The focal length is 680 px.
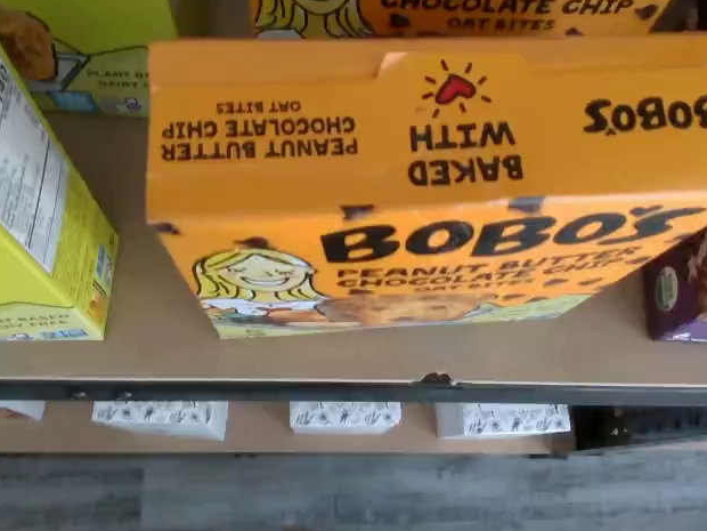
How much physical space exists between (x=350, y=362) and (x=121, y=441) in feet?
2.29

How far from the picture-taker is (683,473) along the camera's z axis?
1.00 metres

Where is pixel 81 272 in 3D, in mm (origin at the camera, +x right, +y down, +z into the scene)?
(-104, 3, 265)

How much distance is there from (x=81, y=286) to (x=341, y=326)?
10.2 centimetres

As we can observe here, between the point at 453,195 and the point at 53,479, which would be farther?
the point at 53,479

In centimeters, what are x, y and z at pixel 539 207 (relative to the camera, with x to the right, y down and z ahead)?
(4.7, -1.5, 17.2)

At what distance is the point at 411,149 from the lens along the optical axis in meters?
0.17

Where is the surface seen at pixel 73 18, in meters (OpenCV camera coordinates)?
(-0.107, -0.094, 0.268)

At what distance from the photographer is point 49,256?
9.20 inches

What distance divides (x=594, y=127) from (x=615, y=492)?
3.095 feet

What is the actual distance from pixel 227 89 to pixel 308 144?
0.02m

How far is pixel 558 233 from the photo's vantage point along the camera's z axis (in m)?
0.19

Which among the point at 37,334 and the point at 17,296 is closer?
the point at 17,296

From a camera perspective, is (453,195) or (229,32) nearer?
(453,195)

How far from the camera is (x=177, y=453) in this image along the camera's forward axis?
3.192 feet

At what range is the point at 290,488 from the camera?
0.97 meters

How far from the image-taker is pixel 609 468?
1.00 metres

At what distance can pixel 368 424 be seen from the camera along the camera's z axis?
753mm

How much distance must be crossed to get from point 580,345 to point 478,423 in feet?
1.53

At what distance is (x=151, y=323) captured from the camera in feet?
1.00

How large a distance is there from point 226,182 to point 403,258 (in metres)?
0.06

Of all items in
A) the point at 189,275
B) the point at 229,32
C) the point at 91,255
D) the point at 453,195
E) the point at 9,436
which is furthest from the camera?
the point at 9,436

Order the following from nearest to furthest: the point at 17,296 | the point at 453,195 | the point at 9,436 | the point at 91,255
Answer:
the point at 453,195 < the point at 17,296 < the point at 91,255 < the point at 9,436
